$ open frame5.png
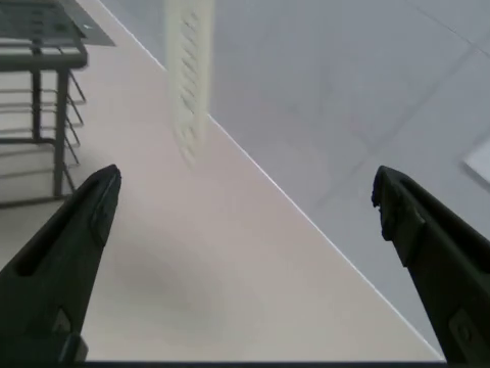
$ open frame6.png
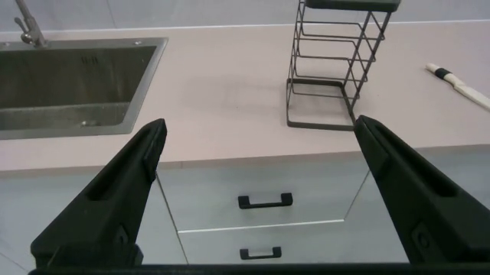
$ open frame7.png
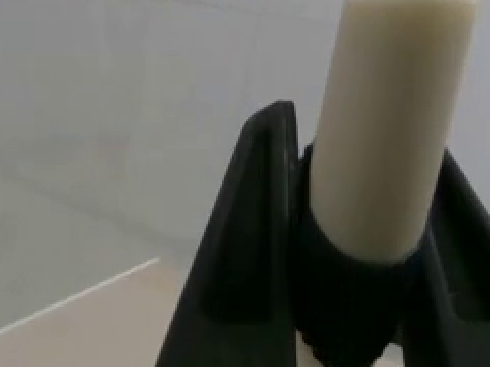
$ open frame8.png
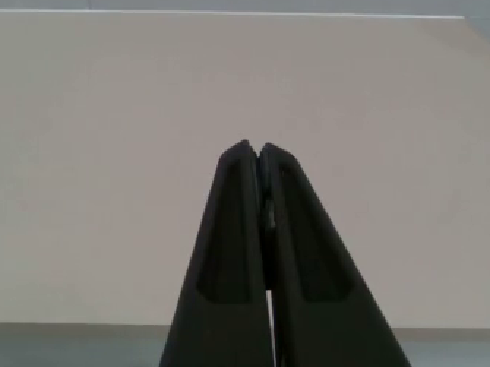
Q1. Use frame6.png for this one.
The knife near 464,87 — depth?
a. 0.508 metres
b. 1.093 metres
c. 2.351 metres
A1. a.

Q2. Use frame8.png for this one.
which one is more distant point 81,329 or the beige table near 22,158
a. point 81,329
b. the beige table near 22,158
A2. b.

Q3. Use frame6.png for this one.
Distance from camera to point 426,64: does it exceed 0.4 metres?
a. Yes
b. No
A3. a.

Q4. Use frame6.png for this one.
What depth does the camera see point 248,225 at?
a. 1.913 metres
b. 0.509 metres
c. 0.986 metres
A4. b.

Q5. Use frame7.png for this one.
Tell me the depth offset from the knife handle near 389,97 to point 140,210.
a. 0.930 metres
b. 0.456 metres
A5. a.

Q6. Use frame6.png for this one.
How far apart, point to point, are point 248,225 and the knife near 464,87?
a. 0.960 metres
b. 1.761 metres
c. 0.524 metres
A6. c.

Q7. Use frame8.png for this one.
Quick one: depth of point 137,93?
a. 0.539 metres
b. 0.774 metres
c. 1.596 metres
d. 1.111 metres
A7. a.

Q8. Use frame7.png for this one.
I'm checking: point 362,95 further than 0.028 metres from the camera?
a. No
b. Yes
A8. b.

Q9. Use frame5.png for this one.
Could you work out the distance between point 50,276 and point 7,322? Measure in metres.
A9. 0.012 metres

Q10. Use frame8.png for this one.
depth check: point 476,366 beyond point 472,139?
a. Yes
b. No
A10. b.

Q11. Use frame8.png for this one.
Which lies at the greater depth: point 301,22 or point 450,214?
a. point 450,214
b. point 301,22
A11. b.

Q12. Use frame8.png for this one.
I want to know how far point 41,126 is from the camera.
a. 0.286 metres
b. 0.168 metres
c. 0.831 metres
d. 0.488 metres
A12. d.

